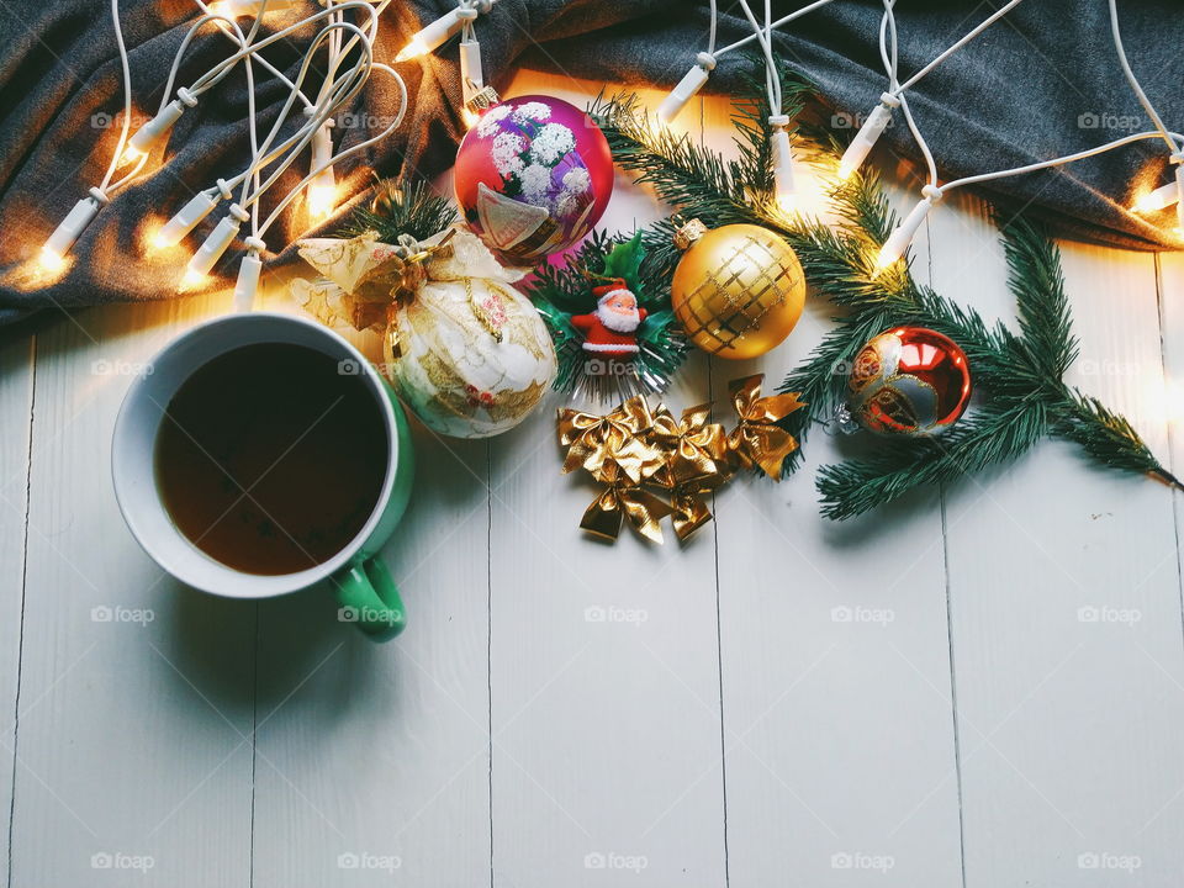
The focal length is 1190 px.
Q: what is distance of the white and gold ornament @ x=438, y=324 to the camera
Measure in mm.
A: 370 millimeters
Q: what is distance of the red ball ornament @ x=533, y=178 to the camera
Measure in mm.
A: 375 millimeters
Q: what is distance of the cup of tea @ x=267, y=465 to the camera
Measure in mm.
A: 379 millimeters
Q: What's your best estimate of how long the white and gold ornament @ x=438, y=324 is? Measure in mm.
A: 87 millimeters
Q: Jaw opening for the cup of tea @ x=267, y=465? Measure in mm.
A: 92 millimeters
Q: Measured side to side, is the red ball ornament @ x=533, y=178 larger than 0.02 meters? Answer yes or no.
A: yes
